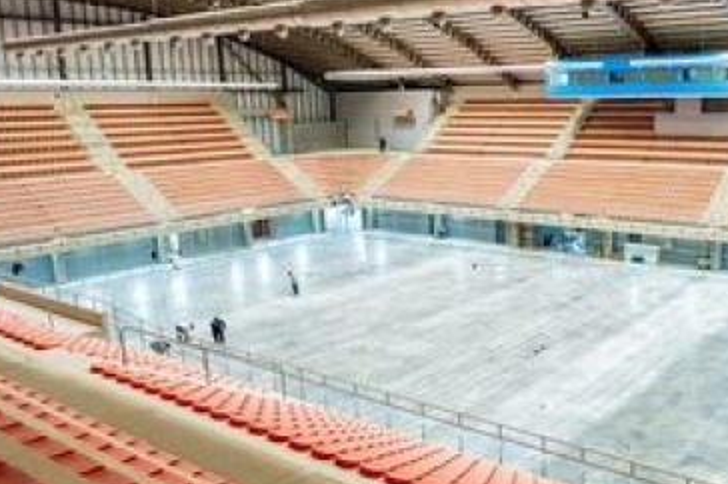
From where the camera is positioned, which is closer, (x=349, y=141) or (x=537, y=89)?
(x=537, y=89)

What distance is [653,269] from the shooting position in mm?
23538

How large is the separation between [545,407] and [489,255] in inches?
580

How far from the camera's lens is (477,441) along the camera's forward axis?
12.4m

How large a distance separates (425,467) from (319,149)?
33141mm

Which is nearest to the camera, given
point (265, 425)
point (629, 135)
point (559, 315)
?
point (265, 425)

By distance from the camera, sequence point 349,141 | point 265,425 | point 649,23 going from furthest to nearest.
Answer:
1. point 349,141
2. point 649,23
3. point 265,425

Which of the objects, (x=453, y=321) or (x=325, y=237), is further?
(x=325, y=237)

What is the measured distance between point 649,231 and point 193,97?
934 inches

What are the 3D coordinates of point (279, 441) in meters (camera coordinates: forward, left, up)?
(9.00, 0.84, -2.31)

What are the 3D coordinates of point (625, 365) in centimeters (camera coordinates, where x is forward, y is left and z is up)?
(1491, -573, -273)

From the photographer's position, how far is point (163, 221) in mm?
29581

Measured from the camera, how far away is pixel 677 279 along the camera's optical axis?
21.9 meters

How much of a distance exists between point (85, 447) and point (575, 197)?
23.0m

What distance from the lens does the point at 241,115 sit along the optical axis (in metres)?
38.6

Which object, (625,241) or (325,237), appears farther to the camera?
(325,237)

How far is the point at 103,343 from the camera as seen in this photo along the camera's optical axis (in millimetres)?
15714

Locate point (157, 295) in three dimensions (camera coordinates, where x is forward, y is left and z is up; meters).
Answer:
(24.27, 5.74, -1.56)

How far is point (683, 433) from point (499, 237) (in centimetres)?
1869

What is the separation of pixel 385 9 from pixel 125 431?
723 centimetres

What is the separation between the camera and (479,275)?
2433 cm

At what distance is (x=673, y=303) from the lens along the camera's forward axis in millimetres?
19171

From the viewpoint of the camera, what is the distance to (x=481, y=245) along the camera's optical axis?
29861 mm
